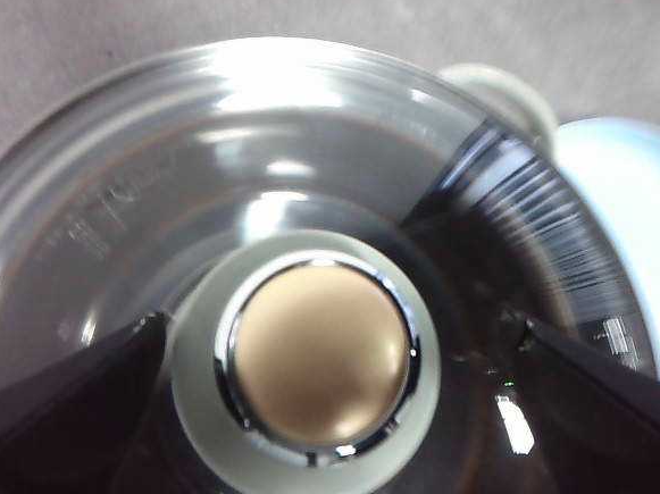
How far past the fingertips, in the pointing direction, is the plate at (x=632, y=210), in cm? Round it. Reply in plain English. Along where the gripper points, the separation between its tips and the plate at (x=632, y=210) is 22 centimeters.
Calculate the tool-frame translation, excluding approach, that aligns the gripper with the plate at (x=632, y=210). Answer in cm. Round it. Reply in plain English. In gripper coordinates, pointing the fingers straight at the plate at (x=632, y=210) calls for a shift of 21 centimeters to the right and 5 centimeters down.
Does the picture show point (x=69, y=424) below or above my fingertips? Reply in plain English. Point (x=69, y=424) appears below the fingertips in the picture.
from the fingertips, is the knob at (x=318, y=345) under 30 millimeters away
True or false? true
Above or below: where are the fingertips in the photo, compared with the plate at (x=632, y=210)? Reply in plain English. The fingertips appear below the plate at (x=632, y=210) in the photo.
